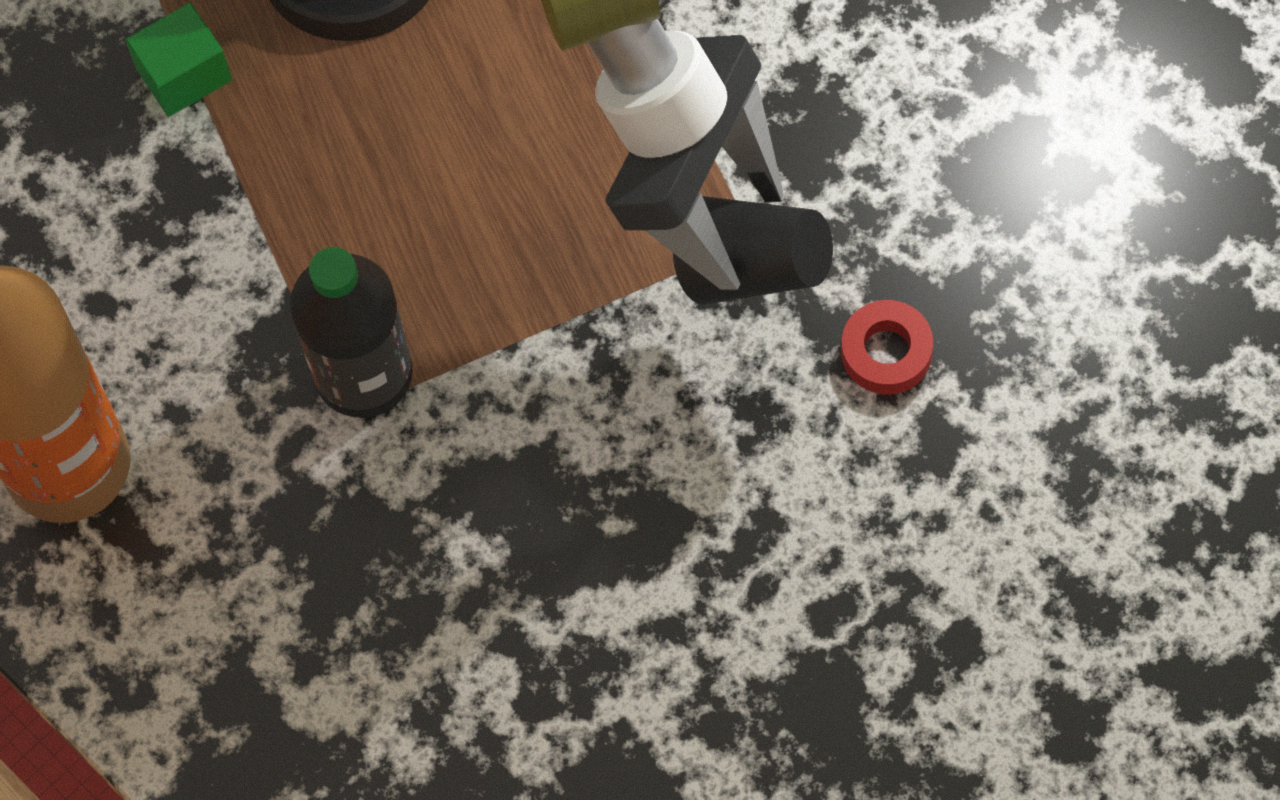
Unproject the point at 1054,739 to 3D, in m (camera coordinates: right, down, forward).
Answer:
(0.271, 0.222, 2.319)

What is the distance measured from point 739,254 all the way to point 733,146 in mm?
72

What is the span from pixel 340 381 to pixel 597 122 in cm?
28.4

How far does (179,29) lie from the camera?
2.481 meters

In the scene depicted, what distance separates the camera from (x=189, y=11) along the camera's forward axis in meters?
2.486

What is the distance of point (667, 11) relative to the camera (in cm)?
252.7

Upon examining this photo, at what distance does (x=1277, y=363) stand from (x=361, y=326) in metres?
0.624

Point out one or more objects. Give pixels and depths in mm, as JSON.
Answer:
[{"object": "cup", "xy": [763, 250], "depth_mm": 2295}]

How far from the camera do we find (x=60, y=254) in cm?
247.5

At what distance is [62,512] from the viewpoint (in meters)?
2.383

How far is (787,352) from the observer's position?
2427 mm

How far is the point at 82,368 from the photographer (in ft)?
7.393

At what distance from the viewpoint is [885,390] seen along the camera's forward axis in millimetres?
2406

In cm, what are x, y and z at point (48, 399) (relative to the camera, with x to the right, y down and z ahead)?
(-37.0, 0.0, 222.0)

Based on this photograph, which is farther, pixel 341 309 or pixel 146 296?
pixel 146 296

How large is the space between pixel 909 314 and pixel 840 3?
25.3 cm

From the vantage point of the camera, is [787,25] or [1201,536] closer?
[1201,536]

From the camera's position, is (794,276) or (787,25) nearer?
(794,276)
